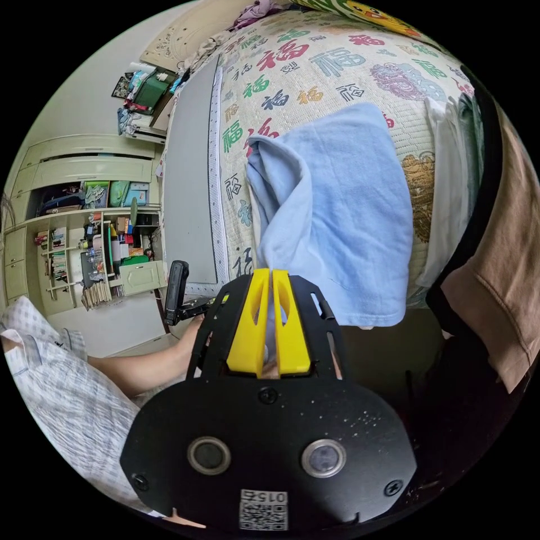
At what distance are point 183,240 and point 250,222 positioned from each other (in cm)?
35.7

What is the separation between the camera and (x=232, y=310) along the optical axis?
0.272ft

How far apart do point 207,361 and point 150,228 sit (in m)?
2.565

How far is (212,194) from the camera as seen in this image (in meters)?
0.432

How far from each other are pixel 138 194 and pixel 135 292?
1396 mm

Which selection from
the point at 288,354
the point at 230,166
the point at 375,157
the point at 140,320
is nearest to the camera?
the point at 288,354

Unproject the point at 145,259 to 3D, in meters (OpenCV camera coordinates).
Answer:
(-1.884, -0.222, 1.910)

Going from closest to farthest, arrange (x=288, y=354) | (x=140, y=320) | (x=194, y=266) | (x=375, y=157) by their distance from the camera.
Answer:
(x=288, y=354), (x=375, y=157), (x=194, y=266), (x=140, y=320)

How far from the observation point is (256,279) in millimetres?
108

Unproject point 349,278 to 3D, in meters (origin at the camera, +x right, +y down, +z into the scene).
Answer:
(0.102, 0.005, 0.197)

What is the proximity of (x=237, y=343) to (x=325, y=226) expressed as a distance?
0.187 metres

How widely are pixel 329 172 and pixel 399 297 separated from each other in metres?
0.192

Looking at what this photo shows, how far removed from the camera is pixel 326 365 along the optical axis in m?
0.058

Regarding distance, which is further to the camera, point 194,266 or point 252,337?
point 194,266

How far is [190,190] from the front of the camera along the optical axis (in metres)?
0.506

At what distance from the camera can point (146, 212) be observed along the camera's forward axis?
1673 mm

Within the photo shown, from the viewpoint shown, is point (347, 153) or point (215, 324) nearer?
point (215, 324)

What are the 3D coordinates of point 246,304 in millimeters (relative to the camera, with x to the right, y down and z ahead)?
(-15, 17, 89)

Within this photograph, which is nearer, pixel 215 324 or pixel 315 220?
pixel 215 324

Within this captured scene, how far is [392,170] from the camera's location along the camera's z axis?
0.450ft

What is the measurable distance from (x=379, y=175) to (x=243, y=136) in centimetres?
38.8

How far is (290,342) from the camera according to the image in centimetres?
6.8

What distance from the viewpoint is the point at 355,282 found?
192mm
